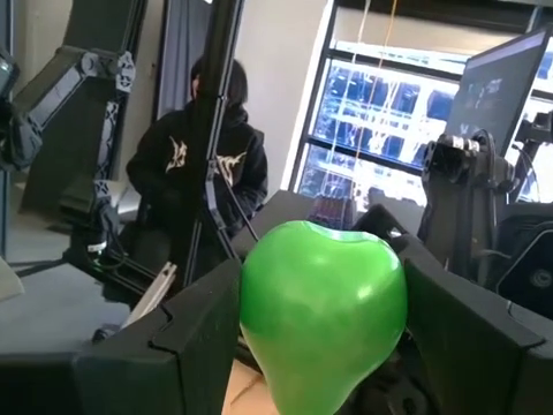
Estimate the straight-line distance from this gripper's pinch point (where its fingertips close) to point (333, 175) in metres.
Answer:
3.466

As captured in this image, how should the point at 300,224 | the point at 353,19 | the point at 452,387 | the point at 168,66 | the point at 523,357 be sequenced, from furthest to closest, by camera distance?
the point at 353,19 → the point at 168,66 → the point at 300,224 → the point at 452,387 → the point at 523,357

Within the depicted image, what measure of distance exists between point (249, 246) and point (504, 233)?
0.639m

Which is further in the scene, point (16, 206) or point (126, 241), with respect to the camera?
point (16, 206)

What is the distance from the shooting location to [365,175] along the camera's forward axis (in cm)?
340.5

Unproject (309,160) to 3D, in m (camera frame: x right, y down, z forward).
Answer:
(0.322, -0.450, 3.582)

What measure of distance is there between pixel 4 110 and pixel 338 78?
3.148m

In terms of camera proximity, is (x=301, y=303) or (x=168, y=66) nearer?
(x=301, y=303)

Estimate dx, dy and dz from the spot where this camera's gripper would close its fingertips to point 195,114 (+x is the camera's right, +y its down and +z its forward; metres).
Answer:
(-0.135, -0.156, 0.448)

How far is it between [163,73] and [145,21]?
0.402 meters

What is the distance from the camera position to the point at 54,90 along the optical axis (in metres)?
0.506

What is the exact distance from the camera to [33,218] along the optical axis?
2.710 meters

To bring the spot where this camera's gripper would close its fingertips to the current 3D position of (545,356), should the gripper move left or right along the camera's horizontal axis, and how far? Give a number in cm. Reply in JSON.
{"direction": "right", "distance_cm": 2.4}

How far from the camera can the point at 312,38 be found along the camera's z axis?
10.233ft

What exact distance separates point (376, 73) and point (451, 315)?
3405mm

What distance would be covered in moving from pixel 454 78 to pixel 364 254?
3.359 metres

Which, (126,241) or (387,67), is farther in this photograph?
(387,67)

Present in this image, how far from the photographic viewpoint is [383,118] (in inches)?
127.65

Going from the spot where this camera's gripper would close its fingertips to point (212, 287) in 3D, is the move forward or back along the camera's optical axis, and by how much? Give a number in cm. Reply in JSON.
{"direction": "back", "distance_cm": 2.4}

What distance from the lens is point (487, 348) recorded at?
65mm

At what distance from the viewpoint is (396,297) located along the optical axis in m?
0.096

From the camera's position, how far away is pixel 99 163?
66.9cm

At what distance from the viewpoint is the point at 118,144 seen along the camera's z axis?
2.345 feet

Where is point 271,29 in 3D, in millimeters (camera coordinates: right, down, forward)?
(-40, -1543, 3217)

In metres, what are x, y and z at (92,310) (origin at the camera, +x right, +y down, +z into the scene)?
(-0.933, 0.525, 1.928)

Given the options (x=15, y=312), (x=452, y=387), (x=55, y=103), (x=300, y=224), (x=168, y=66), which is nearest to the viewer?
(x=452, y=387)

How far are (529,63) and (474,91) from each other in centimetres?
27.6
